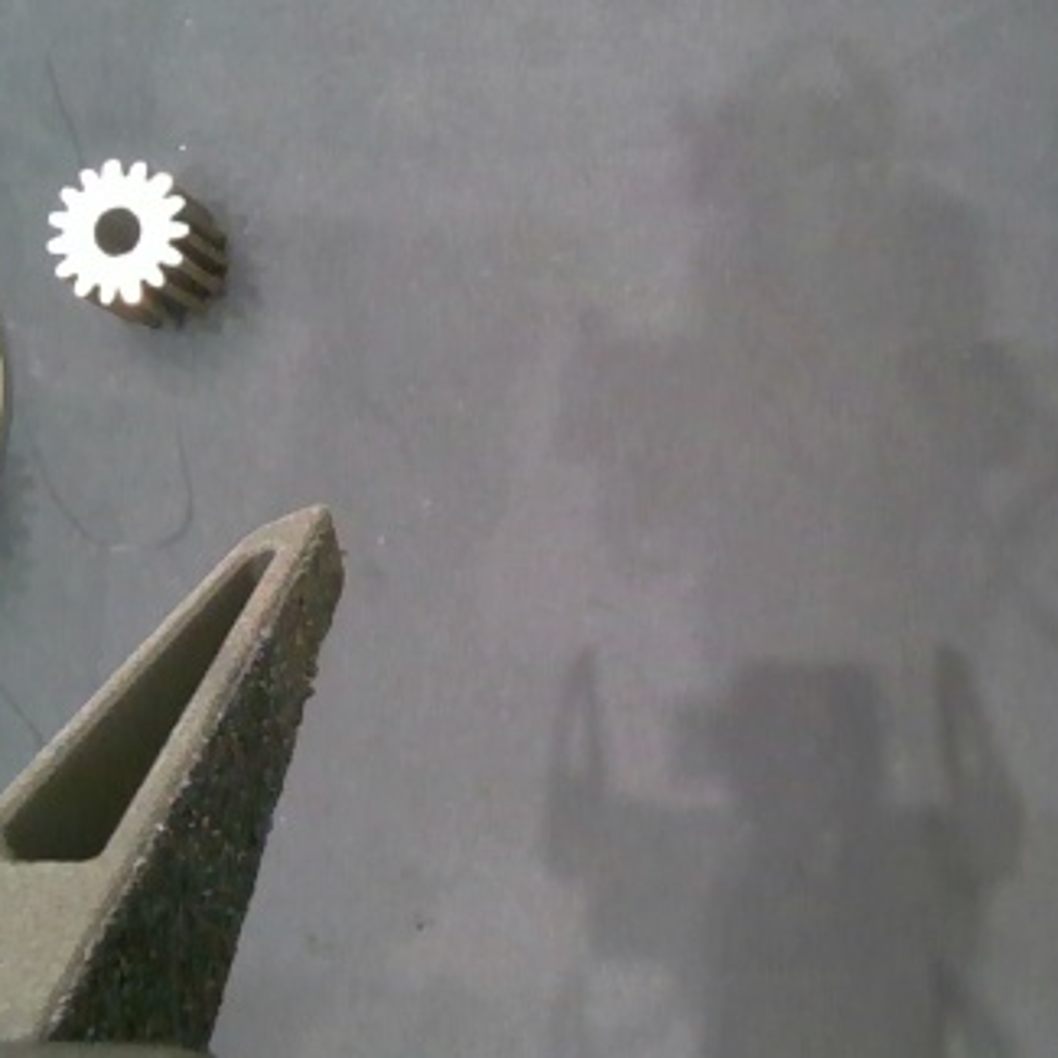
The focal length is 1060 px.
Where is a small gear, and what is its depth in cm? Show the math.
Location: (138, 242)
Edge pixels: (88, 299), (184, 193)
Span in pixels = sqrt((184 - 88)**2 + (299 - 193)**2) = 143 px
True span ~ 4.2 cm
Depth = focal length * true span / span in pixels = 1060 * 4.2 / 143 = 31.1 cm
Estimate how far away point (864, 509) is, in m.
0.30
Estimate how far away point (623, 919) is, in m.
0.30
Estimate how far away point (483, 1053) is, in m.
0.30
